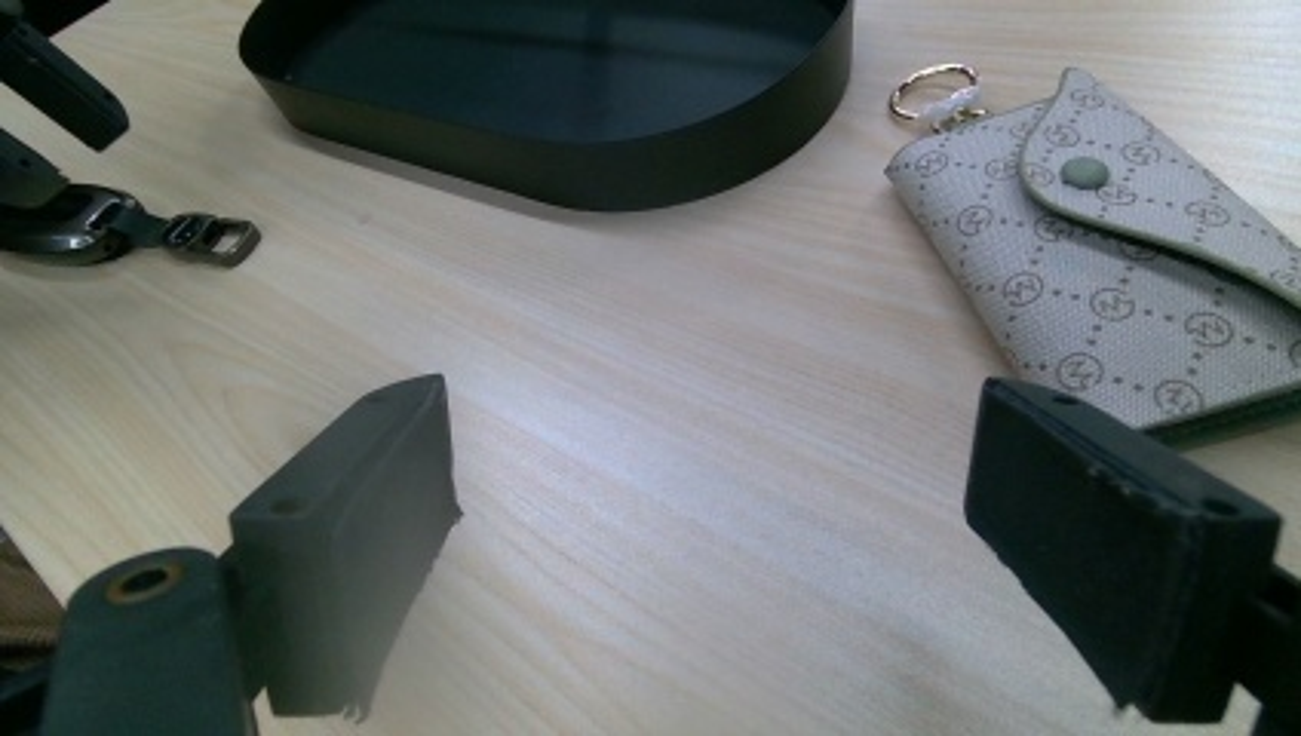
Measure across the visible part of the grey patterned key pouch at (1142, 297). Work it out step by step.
Real size ≈ 10.1 cm
Edges: (953, 132), (1272, 410)
Apparent size = √((1272 − 953)² + (410 − 132)²) = 423 px
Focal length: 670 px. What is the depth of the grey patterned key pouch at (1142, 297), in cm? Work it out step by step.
Depth = focal length × real size ÷ apparent size = 670 × 10.1 ÷ 423 = 16.0 cm
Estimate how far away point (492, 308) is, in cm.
21.7
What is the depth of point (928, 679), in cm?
13.3
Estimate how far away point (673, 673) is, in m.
0.143
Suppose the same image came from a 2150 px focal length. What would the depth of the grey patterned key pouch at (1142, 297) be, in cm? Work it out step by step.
Depth = focal length × real size ÷ apparent size = 2150 × 10.1 ÷ 423 = 51.3 cm
